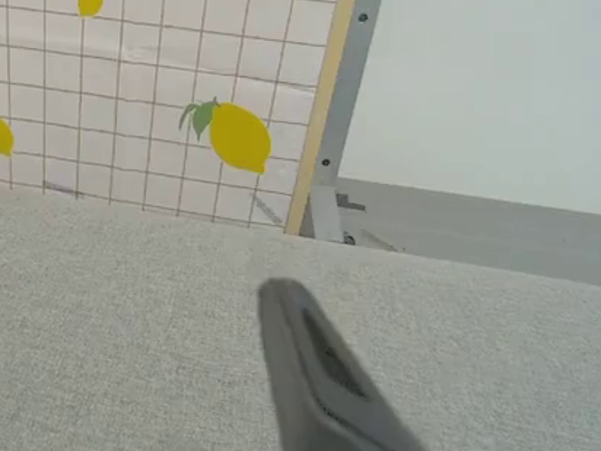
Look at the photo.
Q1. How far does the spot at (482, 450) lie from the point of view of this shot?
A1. I'd estimate 318 millimetres.

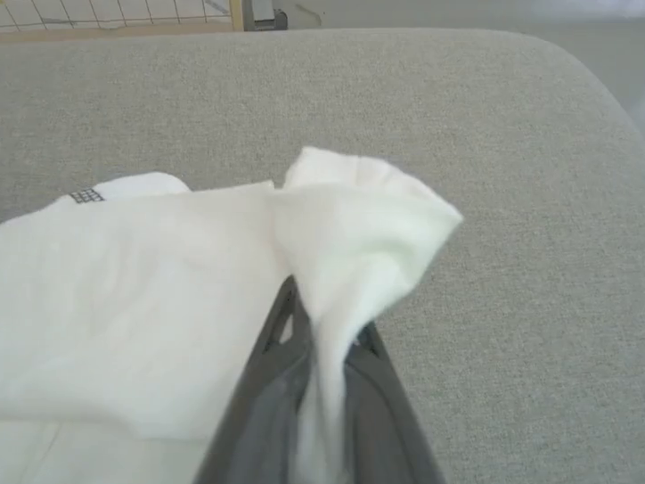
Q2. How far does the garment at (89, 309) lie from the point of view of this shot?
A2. I'd estimate 171 millimetres.

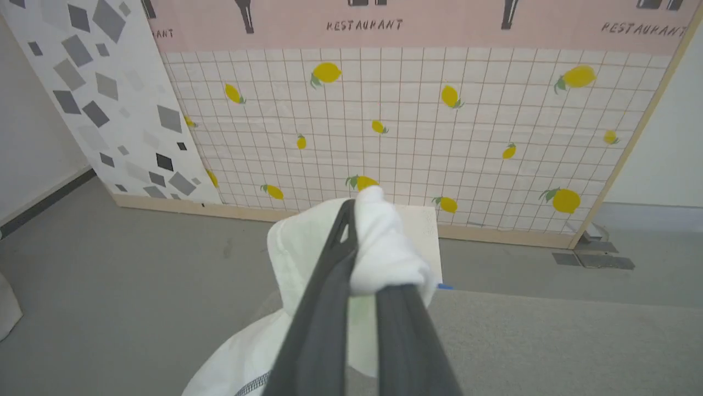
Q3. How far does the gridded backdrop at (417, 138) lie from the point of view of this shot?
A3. I'd estimate 749 millimetres.

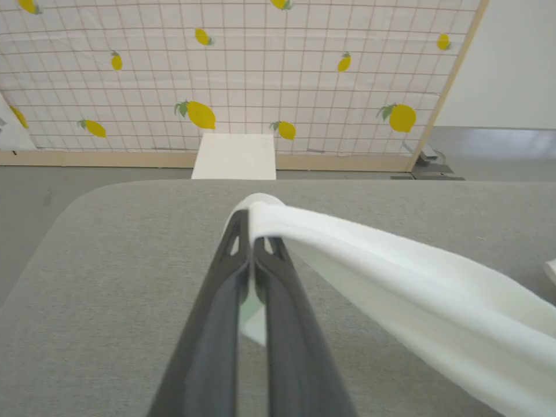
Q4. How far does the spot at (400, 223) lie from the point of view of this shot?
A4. I'd estimate 349 millimetres.

